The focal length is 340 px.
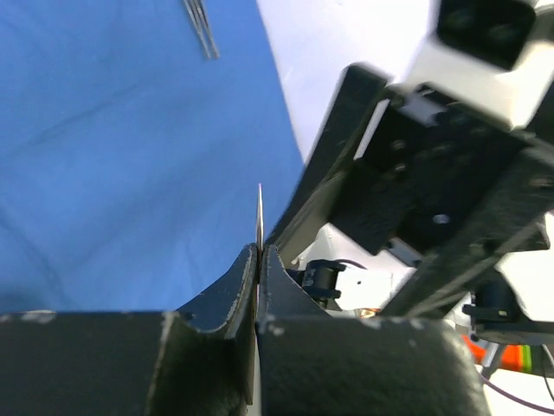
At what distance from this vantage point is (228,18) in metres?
0.565

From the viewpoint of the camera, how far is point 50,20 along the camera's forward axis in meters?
0.332

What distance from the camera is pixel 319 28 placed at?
663mm

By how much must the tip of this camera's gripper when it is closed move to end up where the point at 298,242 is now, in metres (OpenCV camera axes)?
(0.018, 0.000, 0.042)

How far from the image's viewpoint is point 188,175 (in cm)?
47.9

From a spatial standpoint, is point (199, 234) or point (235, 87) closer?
point (199, 234)

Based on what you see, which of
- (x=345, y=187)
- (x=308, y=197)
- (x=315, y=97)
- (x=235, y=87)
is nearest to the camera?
(x=308, y=197)

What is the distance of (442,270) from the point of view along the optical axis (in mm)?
150

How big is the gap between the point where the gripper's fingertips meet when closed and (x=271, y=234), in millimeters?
24

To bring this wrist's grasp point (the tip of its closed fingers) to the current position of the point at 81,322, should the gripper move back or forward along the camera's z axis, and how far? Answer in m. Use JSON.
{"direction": "back", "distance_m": 0.117}

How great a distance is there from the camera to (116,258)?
0.382 metres

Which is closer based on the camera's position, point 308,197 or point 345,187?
point 308,197

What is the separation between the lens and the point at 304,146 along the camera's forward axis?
81.8 centimetres

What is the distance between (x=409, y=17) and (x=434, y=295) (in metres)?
0.605

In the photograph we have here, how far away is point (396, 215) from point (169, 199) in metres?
0.336

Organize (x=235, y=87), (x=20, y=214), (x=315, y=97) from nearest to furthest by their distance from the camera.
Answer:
1. (x=20, y=214)
2. (x=235, y=87)
3. (x=315, y=97)

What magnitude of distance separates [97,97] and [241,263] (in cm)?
34.3

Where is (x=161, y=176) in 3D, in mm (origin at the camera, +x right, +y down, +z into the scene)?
(-147, -46, 439)

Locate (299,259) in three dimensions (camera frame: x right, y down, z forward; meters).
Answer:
(0.055, 0.105, 0.754)

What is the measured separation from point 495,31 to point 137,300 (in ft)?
1.343

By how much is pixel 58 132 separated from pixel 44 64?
0.211ft

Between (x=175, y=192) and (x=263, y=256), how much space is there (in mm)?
357

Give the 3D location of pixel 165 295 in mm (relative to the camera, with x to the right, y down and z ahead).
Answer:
(-141, 107, 439)

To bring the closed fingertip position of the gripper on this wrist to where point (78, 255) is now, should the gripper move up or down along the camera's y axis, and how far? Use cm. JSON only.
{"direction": "down", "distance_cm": 2.7}

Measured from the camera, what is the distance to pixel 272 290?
0.091 meters

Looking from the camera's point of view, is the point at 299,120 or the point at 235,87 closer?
the point at 235,87

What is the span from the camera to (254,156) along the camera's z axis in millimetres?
618
